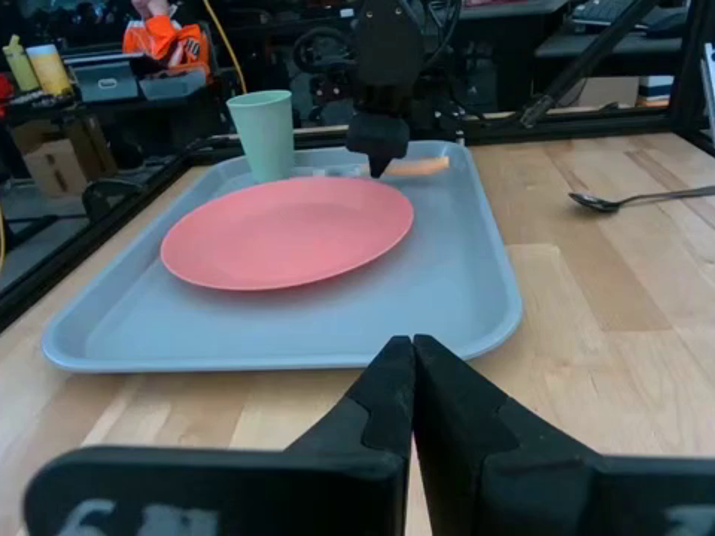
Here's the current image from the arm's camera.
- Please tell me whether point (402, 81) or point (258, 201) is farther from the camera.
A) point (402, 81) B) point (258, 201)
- B)
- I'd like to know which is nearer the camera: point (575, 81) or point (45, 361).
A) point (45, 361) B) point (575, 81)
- A)
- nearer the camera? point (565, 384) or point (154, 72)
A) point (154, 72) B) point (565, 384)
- B)
